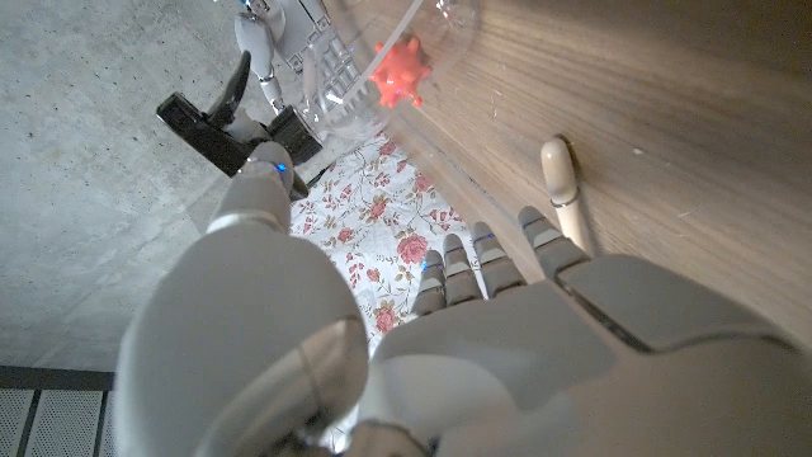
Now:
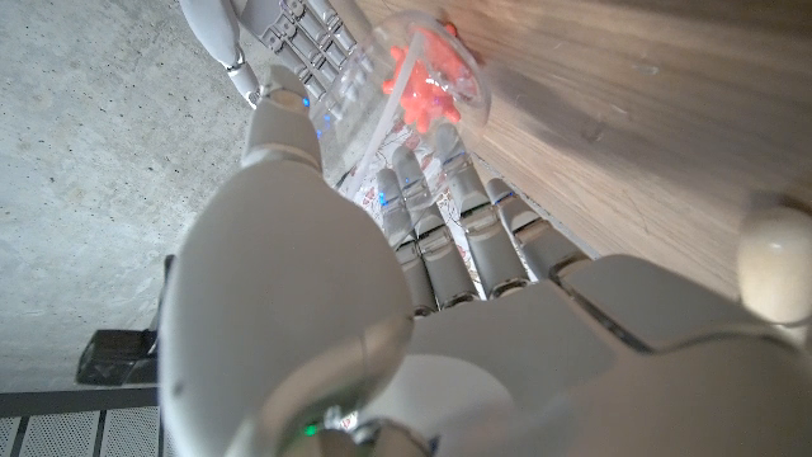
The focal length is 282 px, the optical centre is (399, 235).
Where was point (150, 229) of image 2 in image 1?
[124, 198]
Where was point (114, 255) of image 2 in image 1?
[81, 221]
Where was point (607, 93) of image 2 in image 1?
[491, 82]
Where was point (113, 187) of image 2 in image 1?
[93, 151]
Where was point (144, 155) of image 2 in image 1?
[130, 124]
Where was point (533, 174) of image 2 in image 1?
[471, 155]
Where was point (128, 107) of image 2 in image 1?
[123, 76]
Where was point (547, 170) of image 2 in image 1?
[478, 149]
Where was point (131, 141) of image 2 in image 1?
[120, 109]
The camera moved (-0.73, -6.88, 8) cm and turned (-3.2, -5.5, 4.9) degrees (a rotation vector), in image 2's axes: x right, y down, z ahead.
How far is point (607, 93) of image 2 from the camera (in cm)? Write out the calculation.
In image 1: (491, 82)
Lens distortion: small, but non-square pixels can throw off triangulation
Depth by eye ≈ 11.7 cm
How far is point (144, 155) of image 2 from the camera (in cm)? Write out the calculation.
In image 1: (130, 124)
Lens distortion: small, but non-square pixels can throw off triangulation
Depth by eye ≈ 74.9 cm
